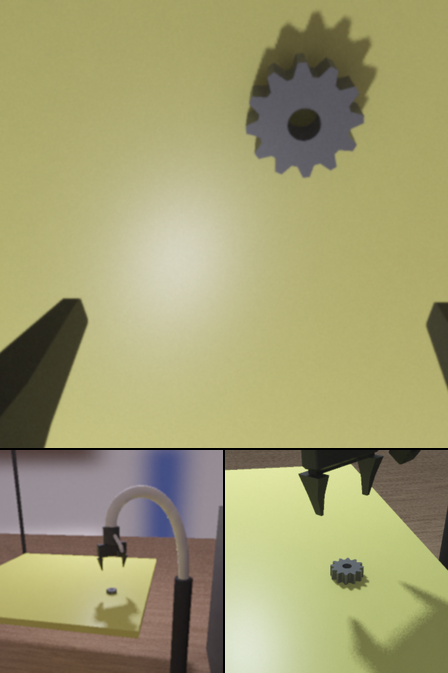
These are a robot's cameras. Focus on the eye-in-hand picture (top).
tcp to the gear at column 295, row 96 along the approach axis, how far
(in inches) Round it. 3
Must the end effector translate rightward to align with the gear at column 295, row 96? Yes
